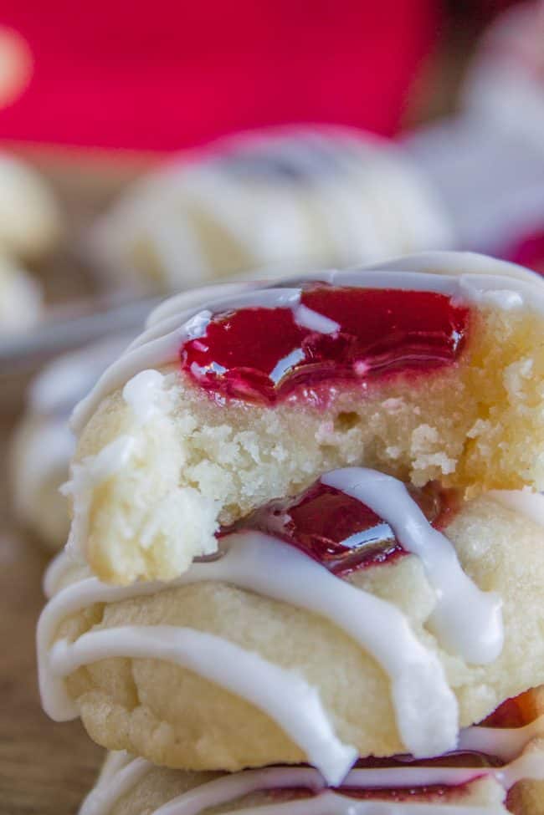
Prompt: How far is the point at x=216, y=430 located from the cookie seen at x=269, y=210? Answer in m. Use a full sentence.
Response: The vector from the point at x=216, y=430 to the cookie seen at x=269, y=210 has a length of 0.124 metres.

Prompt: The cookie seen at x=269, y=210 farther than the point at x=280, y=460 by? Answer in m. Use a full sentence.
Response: Subtracting the depth of the point at x=280, y=460 from that of the cookie seen at x=269, y=210 gives 0.120 metres.

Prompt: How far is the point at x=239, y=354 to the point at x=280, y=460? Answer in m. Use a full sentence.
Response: A straight line from the point at x=239, y=354 to the point at x=280, y=460 would be 0.008 metres long.

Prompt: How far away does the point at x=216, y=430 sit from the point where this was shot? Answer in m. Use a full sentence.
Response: The point at x=216, y=430 lies at roughly 0.112 metres from the camera.

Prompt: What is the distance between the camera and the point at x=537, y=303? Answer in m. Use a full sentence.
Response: The image puts the point at x=537, y=303 at a depth of 0.111 metres.

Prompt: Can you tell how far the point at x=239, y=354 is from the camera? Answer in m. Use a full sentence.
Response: The distance between the lens and the point at x=239, y=354 is 0.112 metres.

